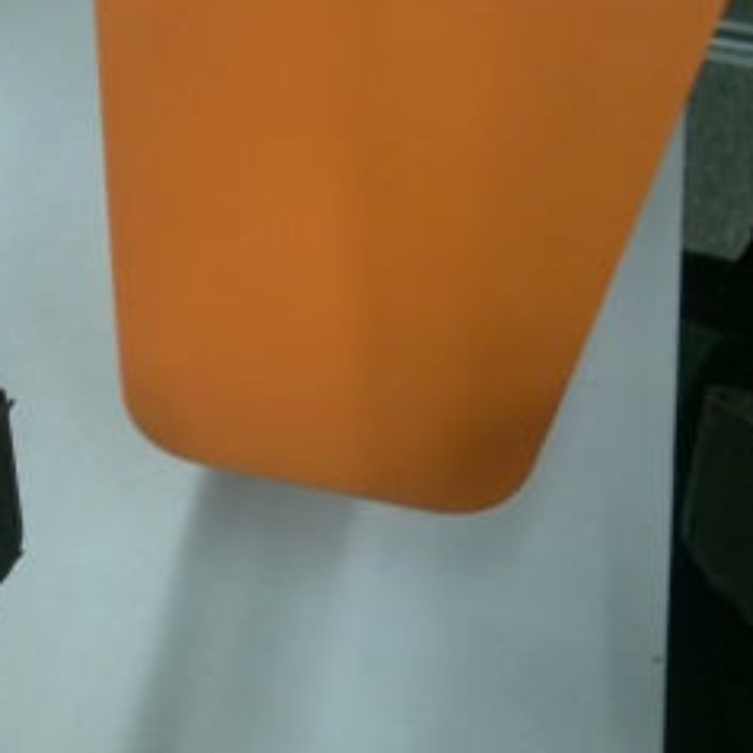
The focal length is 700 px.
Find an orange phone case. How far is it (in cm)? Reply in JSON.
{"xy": [384, 148], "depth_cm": 8.8}
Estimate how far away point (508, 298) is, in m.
0.10
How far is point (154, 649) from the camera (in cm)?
15.4
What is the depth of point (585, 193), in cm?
8.7
